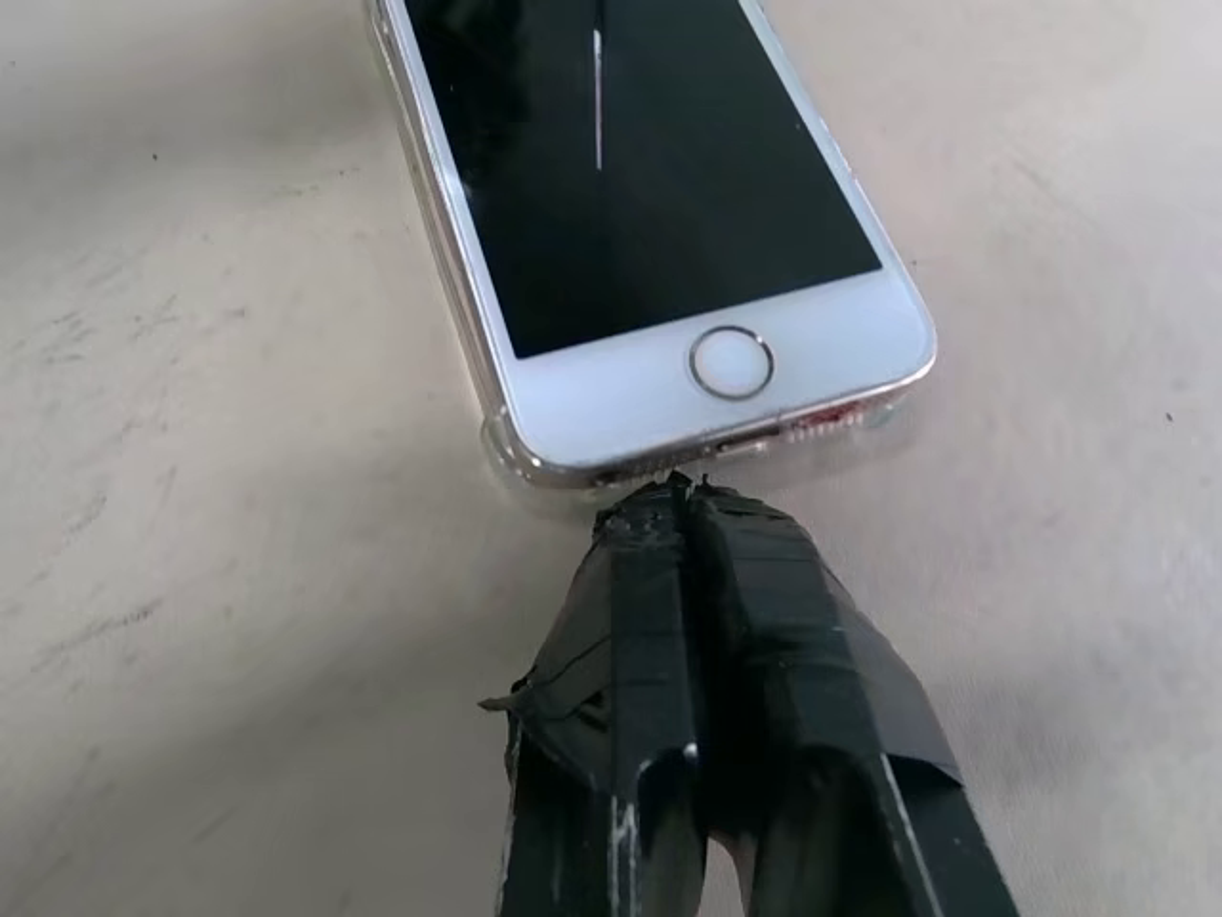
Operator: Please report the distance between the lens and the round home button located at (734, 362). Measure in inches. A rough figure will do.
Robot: It's roughly 4 in from the lens.
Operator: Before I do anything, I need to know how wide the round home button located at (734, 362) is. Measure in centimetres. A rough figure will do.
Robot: The round home button located at (734, 362): about 1 cm.
